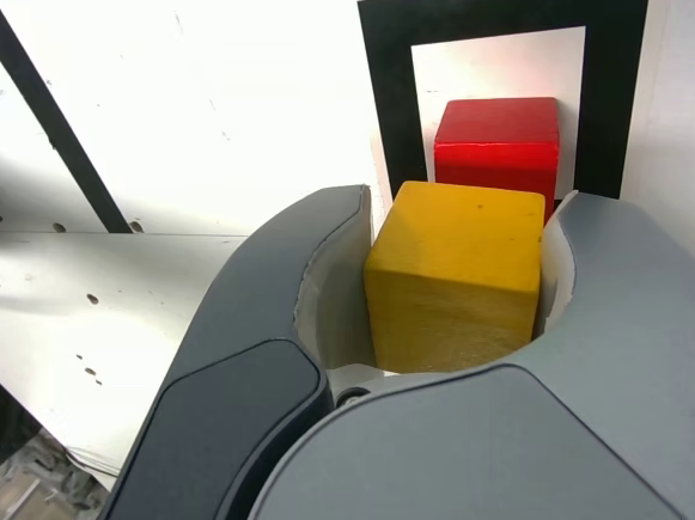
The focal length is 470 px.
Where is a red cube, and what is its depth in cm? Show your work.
Pixel: (498, 144)
Edge pixels: (434, 159), (558, 159)
Span in the image = 558 - 434 = 124 px
Actual span ≈ 3.9 cm
Depth = focal length · actual span / span in the image = 470 · 3.9 / 124 = 14.8 cm
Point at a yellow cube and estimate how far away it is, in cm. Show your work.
Pixel: (452, 263)
Edge pixels: (366, 274), (539, 285)
Span in the image = √((539 - 366)² + (285 - 274)²) = 173 px
Actual span ≈ 3.8 cm
Depth = focal length · actual span / span in the image = 470 · 3.8 / 173 = 10.3 cm
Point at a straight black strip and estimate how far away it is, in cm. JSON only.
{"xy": [107, 215], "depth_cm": 28.3}
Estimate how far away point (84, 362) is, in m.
0.41
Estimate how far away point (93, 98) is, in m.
0.23
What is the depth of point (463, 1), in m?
0.16
